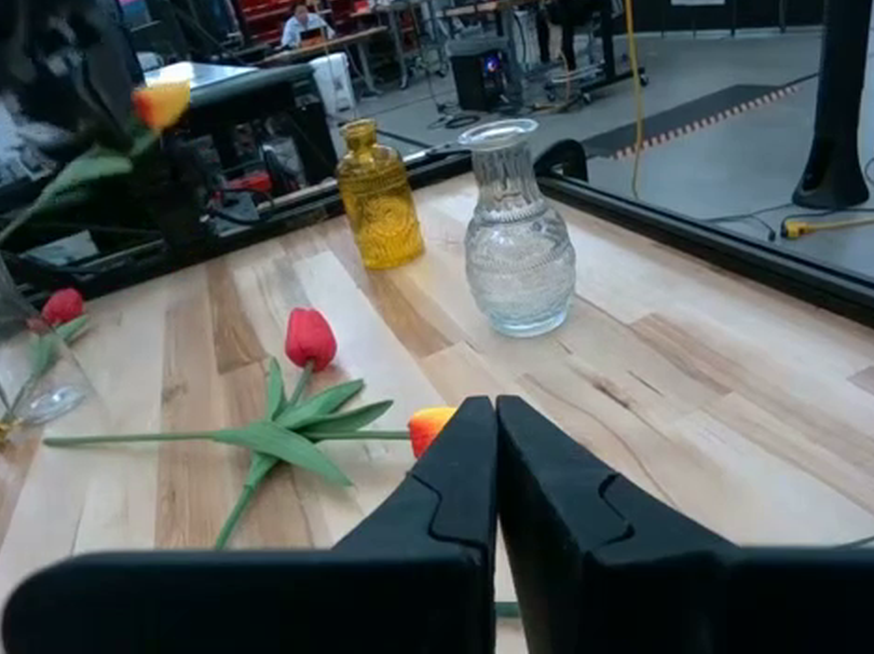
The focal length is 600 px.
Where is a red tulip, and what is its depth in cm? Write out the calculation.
Position in the image: (310, 345)
Edges: (309, 361), (315, 309)
Apparent span = √((315 − 309)² + (361 − 309)²) = 52 px
Physical span ≈ 3.8 cm
Distance from the camera = focal length × physical span / apparent span = 600 × 3.8 / 52 = 43.8 cm
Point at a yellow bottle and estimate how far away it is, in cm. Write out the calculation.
Position in the image: (373, 176)
Edges: (358, 122), (393, 265)
Apparent span = √((393 − 358)² + (265 − 122)²) = 147 px
Physical span ≈ 13.0 cm
Distance from the camera = focal length × physical span / apparent span = 600 × 13.0 / 147 = 53.1 cm
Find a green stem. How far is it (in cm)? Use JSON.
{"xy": [153, 436], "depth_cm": 39.1}
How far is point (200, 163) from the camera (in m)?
0.674
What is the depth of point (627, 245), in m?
0.499
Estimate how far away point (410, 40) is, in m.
4.849
